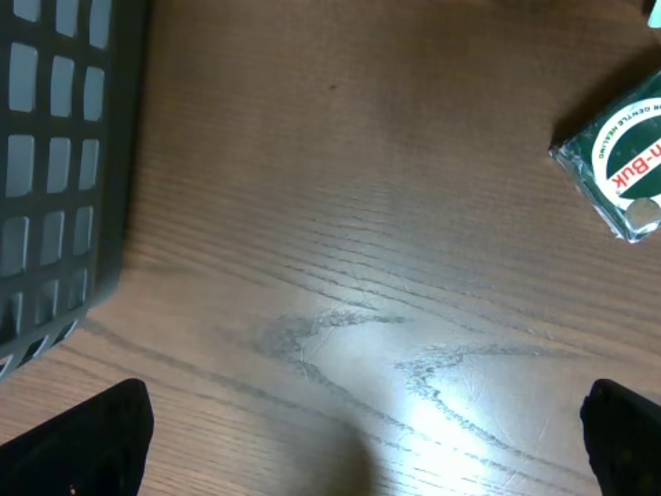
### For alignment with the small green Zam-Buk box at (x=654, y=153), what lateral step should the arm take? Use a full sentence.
The side offset from the fingertips to the small green Zam-Buk box works out to 5.6 in to the right.

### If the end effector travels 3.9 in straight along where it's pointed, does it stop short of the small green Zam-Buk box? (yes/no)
yes

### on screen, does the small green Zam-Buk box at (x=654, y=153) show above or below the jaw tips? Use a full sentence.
In the image, the small green Zam-Buk box at (x=654, y=153) is above the jaw tips.

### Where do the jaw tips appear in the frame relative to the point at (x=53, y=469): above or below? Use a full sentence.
In the frame, the jaw tips are above the point at (x=53, y=469).

